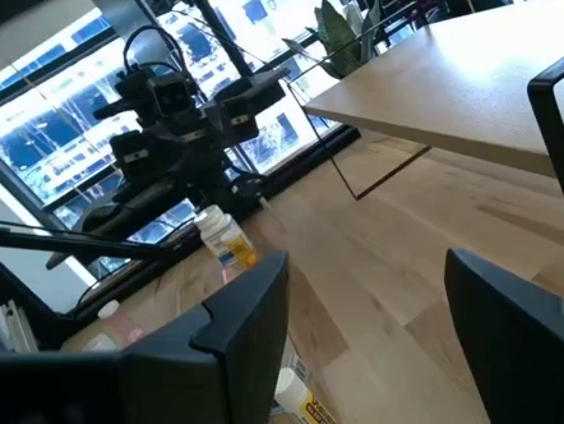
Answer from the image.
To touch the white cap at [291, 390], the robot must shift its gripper 4.0 centimetres left, 16.5 centimetres down and 11.6 centimetres forward.
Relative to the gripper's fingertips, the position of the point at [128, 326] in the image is lower.
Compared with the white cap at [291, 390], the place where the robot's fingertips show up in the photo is higher.
